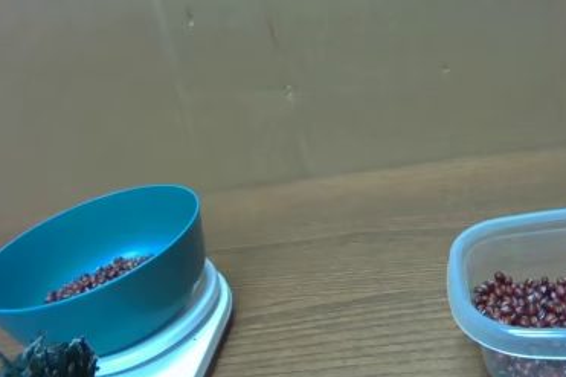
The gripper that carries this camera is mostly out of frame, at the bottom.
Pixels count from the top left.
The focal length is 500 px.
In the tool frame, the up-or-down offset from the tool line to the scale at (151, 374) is 19cm down.
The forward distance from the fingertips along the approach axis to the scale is 19cm.
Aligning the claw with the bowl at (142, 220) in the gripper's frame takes 18cm left and 14cm down.
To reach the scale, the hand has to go left.
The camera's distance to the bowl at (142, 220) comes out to 45cm.
